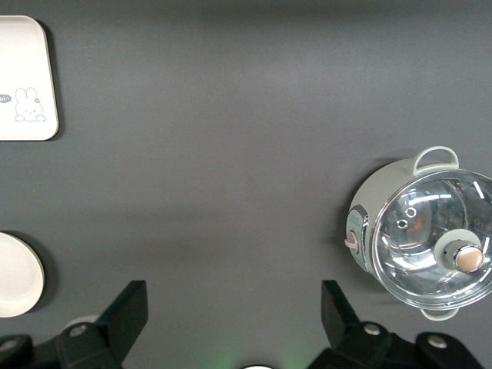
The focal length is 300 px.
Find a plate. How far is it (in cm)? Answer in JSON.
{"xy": [17, 274], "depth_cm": 63.4}
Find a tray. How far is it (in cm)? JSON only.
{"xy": [27, 81], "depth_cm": 55.4}
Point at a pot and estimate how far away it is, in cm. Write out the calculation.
Location: (419, 231)
Edge pixels: (418, 154), (418, 308)
Span in pixels = 308 - 154 = 154 px
Physical span ≈ 25.6 cm
Depth = focal length · physical span / span in pixels = 300 · 25.6 / 154 = 49.9 cm
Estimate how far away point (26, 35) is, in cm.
53.7
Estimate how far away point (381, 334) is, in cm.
10.1
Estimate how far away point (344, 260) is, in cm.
62.5
